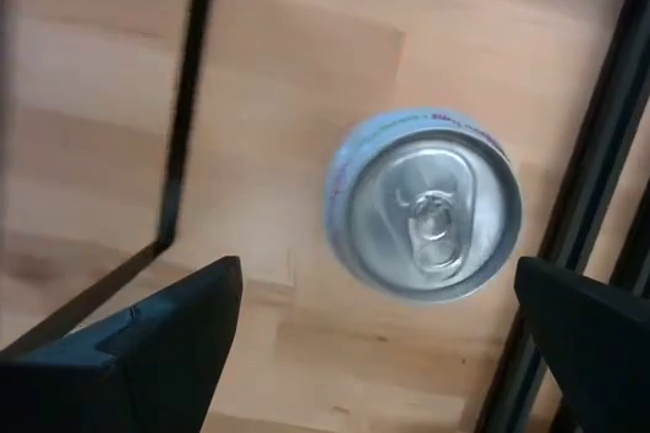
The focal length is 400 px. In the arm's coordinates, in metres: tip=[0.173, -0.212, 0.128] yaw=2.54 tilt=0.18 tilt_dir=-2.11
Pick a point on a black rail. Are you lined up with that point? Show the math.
Black rail: pixel (599, 213)
Where the gripper would land: (385, 262)
Error right in the picture ~ 0.136 m
Error up in the picture ~ -0.006 m (as if seen from straight overhead; perspective puts the point's pixel above the landing spot)
Picture right, in the arm's axes = (cos(yaw), sin(yaw)) = (cos(2.54), sin(2.54)) = (-0.824, 0.566)
Picture up, in the arm's axes = (-sin(yaw), cos(yaw)) = (-0.566, -0.824)
Move = error right * picture right + error up * picture up = 0.136 * (-0.824, 0.566) + (-0.006) * (-0.566, -0.824) = (-0.109, 0.082) m
Target = tip + move = (0.173, -0.212) + (-0.109, 0.082) = (0.064, -0.130) m
Distance to move = sqrt((-0.109)**2 + 0.082**2) = 0.136 m
Lined up (within 0.02 m)? 0.136 >= 0.02, so no
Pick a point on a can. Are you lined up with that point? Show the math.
Can: pixel (425, 203)
Where the gripper would land: (385, 262)
Error right in the picture ~ 0.011 m
Error up in the picture ~ 0.019 m
Picture right, in the arm's axes = (cos(yaw), sin(yaw)) = (cos(2.54), sin(2.54)) = (-0.824, 0.566)
Picture up, in the arm's axes = (-sin(yaw), cos(yaw)) = (-0.566, -0.824)
Move = error right * picture right + error up * picture up = 0.011 * (-0.824, 0.566) + 0.019 * (-0.566, -0.824) = (-0.020, -0.009) m
Target = tip + move = (0.173, -0.212) + (-0.020, -0.009) = (0.153, -0.221) m
Distance to move = sqrt((-0.020)**2 + (-0.009)**2) = 0.022 m
Lined up (within 0.02 m)? 0.022 >= 0.02, so no
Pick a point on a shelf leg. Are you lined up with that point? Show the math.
Shelf leg: pixel (178, 138)
Where the gripper would land: (385, 262)
Error right in the picture ~ -0.114 m
Error up in the picture ~ 0.038 m
Picture right, in the arm's axes = (cos(yaw), sin(yaw)) = (cos(2.54), sin(2.54)) = (-0.824, 0.566)
Picture up, in the arm's axes = (-sin(yaw), cos(yaw)) = (-0.566, -0.824)
Move = error right * picture right + error up * picture up = -0.114 * (-0.824, 0.566) + 0.038 * (-0.566, -0.824) = (0.072, -0.096) m
Target = tip + move = (0.173, -0.212) + (0.072, -0.096) = (0.245, -0.308) m
Distance to move = sqrt(0.072**2 + (-0.096)**2) = 0.120 m
Lined up (within 0.02 m)? 0.120 >= 0.02, so no
